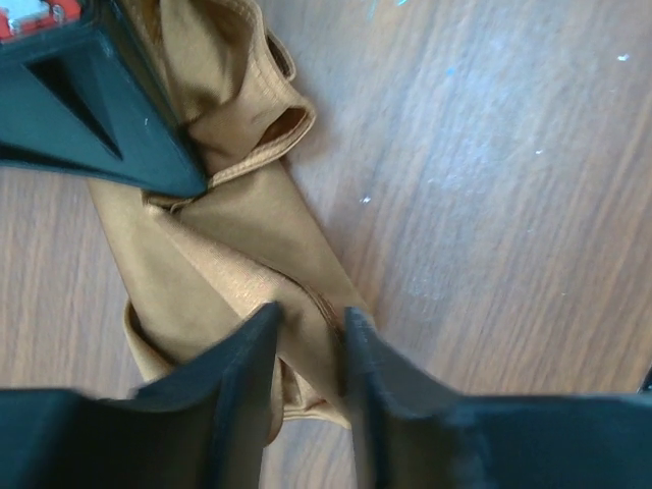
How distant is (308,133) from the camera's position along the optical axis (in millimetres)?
180

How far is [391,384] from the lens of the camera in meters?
0.079

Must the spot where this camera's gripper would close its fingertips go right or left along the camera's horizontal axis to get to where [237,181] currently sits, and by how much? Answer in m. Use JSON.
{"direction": "left", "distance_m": 0.033}

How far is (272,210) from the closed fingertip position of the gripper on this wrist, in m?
0.053

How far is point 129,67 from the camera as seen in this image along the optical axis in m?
0.113

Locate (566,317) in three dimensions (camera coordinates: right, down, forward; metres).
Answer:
(0.112, 0.033, 0.188)

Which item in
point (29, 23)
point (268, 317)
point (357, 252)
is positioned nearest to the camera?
point (29, 23)

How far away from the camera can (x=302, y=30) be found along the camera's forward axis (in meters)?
0.171

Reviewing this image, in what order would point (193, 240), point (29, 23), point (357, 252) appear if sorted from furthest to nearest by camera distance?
1. point (357, 252)
2. point (193, 240)
3. point (29, 23)

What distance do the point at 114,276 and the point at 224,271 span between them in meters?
0.078

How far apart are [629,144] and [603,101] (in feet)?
0.072

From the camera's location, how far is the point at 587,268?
183 mm

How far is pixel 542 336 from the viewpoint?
191mm

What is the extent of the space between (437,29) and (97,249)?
0.628ft

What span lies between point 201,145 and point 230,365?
0.103m

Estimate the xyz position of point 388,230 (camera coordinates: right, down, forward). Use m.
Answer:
(0.026, -0.008, 0.186)

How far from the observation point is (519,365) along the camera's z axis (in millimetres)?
195

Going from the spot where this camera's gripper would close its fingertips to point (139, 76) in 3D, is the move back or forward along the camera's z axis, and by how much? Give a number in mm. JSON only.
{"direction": "back", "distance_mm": 29}

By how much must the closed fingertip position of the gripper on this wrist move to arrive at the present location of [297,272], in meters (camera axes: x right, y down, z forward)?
(-0.007, -0.013, 0.027)

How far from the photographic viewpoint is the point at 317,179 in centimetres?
18.4

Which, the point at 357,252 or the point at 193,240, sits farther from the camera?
the point at 357,252

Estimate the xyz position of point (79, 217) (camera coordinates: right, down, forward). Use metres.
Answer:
(-0.126, -0.015, 0.197)

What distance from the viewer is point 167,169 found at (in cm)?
15.4

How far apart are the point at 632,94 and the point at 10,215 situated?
29.6 centimetres

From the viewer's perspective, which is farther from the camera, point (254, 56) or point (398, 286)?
point (398, 286)

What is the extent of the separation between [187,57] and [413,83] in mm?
95
